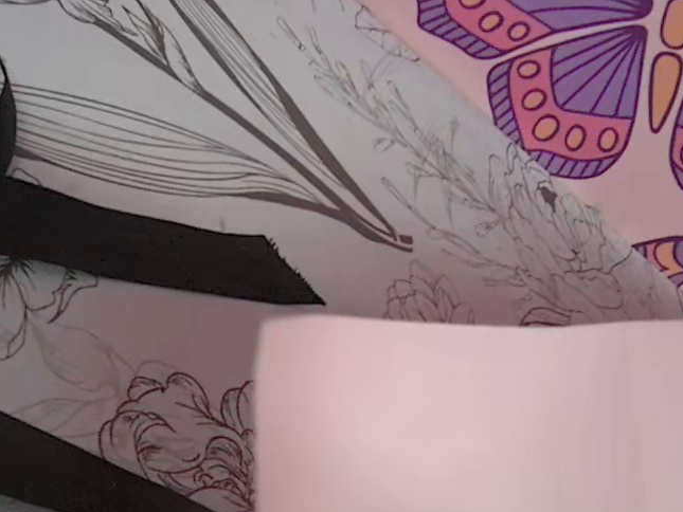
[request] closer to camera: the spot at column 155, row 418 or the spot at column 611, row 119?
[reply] the spot at column 155, row 418
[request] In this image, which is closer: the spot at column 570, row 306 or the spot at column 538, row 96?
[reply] the spot at column 570, row 306
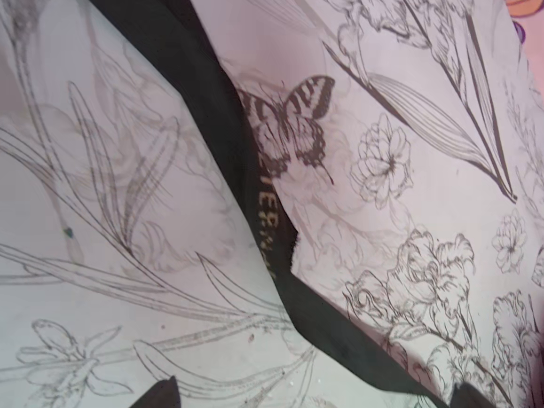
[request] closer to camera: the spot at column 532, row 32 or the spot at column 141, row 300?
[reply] the spot at column 141, row 300
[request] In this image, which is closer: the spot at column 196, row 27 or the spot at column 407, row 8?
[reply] the spot at column 196, row 27
